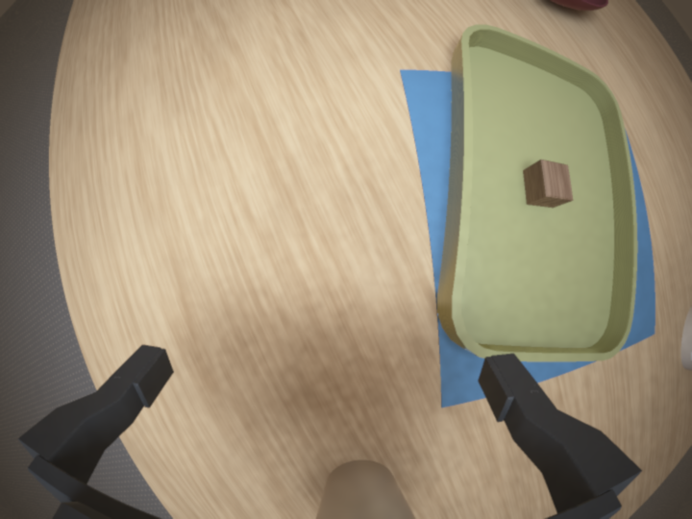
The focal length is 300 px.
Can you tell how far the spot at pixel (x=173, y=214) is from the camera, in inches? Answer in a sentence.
Along the camera's viewing axis, the spot at pixel (x=173, y=214) is 7.5 in out.
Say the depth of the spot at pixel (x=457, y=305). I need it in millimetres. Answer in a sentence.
The spot at pixel (x=457, y=305) sits 163 mm from the camera.
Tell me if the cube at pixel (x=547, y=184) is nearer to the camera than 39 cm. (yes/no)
yes
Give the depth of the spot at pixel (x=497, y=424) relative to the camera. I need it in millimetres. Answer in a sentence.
From where the picture was taken, the spot at pixel (x=497, y=424) is about 185 mm away.
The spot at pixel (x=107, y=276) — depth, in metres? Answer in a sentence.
The depth of the spot at pixel (x=107, y=276) is 0.187 m.
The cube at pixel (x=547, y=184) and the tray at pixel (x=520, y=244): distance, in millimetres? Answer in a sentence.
The actual distance between the cube at pixel (x=547, y=184) and the tray at pixel (x=520, y=244) is close to 47 mm.
